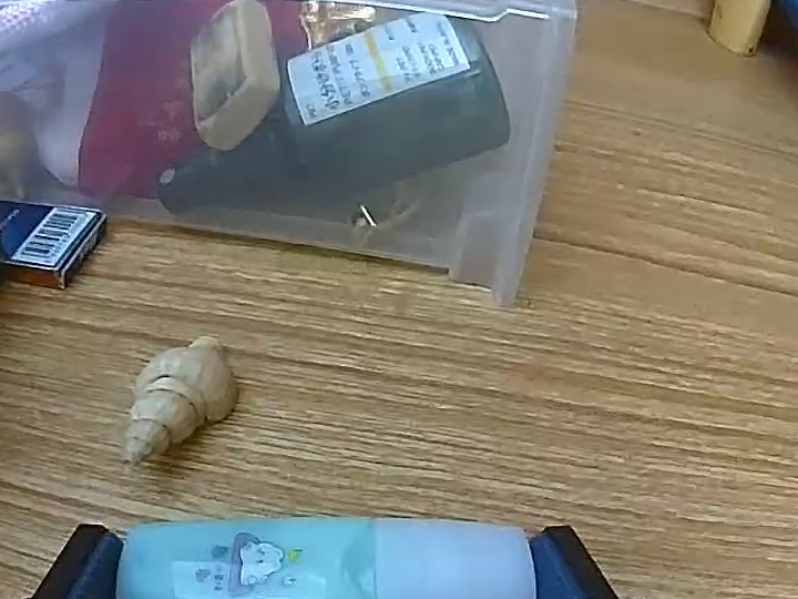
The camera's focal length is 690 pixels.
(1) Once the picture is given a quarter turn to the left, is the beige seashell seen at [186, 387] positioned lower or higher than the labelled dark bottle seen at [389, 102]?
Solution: lower
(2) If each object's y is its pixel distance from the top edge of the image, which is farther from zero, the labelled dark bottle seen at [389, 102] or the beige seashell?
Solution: the beige seashell
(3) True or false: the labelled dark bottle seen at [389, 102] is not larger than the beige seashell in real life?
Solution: false
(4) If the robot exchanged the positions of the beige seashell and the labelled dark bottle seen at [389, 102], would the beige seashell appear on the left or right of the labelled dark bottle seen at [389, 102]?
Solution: right
